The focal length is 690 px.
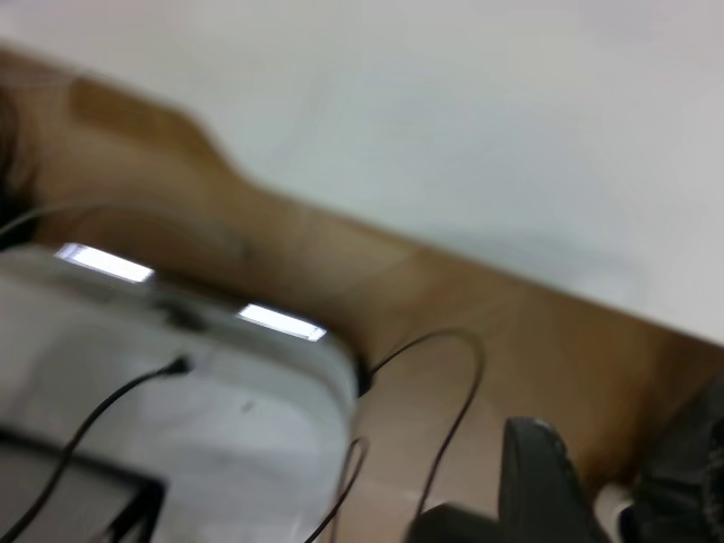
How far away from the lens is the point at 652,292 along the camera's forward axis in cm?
39.4

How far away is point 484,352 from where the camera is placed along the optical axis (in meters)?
1.218

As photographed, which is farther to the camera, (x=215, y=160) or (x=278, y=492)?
(x=215, y=160)

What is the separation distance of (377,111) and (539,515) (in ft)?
1.056

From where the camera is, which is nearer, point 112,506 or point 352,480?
point 112,506

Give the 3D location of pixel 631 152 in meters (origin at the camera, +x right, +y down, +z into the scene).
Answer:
(0.153, -0.070, 0.385)

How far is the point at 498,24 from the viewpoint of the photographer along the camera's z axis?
1.248 ft

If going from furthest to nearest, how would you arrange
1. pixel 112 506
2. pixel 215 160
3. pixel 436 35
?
pixel 215 160 → pixel 112 506 → pixel 436 35

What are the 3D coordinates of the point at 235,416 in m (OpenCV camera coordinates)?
(-0.124, 0.144, 0.713)

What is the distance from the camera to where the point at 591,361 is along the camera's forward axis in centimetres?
121.7

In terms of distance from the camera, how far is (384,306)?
121.0 cm

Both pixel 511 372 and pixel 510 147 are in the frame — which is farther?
pixel 511 372

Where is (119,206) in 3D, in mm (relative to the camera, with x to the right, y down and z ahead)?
(-409, -123, 1198)

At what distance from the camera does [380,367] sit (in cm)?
122.2

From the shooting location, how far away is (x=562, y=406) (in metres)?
1.228

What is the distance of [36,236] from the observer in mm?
1207

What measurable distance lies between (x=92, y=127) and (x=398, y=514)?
0.869 metres

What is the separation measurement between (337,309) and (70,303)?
0.552 metres

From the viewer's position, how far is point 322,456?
2.364 feet

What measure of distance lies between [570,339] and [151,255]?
749mm

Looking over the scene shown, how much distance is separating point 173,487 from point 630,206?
543 millimetres

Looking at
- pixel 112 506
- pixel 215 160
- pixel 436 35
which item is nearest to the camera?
pixel 436 35

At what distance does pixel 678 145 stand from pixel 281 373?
1.560 feet
